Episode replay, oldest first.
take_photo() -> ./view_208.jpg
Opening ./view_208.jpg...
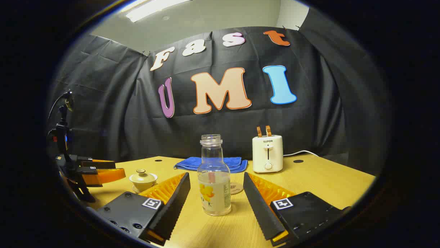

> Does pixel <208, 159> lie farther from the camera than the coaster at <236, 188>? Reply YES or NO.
NO
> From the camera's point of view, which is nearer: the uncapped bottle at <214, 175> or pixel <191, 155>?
the uncapped bottle at <214, 175>
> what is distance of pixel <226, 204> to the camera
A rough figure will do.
6 inches
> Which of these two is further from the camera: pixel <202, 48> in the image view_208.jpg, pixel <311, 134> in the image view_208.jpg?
pixel <202, 48> in the image view_208.jpg
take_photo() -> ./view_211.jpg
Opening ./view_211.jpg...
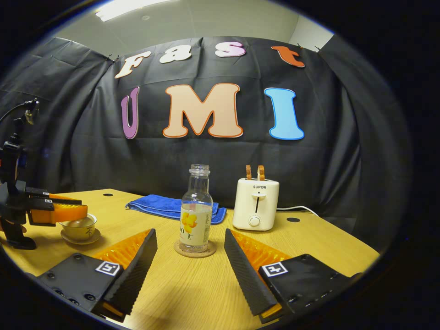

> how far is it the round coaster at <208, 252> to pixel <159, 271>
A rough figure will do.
4 inches
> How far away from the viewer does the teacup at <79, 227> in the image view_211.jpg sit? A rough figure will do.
5 inches
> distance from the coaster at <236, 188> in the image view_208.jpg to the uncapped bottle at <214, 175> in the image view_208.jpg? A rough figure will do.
7 inches
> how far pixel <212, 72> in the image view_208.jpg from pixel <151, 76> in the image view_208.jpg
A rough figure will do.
24 inches
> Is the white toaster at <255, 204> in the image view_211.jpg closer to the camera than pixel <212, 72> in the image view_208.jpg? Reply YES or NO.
YES
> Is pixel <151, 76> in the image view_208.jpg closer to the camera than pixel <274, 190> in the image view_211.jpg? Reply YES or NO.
NO
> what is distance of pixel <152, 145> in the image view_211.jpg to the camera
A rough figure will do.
25 inches
